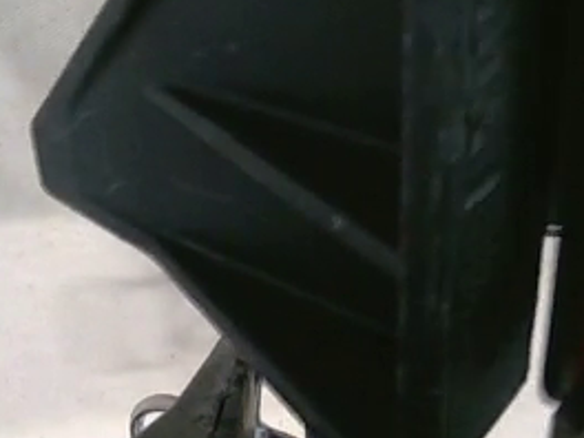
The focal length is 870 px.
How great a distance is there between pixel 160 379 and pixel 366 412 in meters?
0.130

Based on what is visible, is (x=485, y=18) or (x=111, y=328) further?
(x=111, y=328)

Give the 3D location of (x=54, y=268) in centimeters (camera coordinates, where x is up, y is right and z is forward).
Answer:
(-1.0, -4.9, 18.2)

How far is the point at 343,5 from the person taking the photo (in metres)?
0.079

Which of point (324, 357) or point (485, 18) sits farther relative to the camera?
point (324, 357)

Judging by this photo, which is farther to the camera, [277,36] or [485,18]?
[277,36]

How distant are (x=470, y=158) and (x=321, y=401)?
0.034 m

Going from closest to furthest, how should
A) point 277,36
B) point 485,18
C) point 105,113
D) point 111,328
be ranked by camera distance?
point 485,18, point 277,36, point 105,113, point 111,328

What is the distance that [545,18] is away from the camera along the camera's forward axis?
0.204 feet

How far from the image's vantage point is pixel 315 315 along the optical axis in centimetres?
9.3

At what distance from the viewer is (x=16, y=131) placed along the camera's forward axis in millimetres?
163

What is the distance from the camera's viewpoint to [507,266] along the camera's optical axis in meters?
0.072

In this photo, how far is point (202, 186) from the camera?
102 millimetres

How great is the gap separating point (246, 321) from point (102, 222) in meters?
0.032

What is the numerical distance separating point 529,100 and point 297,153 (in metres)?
0.028

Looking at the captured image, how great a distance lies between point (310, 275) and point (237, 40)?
26 mm

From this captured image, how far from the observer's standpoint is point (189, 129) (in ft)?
0.326

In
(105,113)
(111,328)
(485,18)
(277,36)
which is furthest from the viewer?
(111,328)

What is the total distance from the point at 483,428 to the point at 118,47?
0.060 m

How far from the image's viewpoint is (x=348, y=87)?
3.28 inches

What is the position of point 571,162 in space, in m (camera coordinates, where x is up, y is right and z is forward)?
(0.005, 0.023, 0.069)

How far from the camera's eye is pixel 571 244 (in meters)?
0.071

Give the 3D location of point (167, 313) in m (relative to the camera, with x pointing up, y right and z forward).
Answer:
(-0.021, -0.028, 0.195)
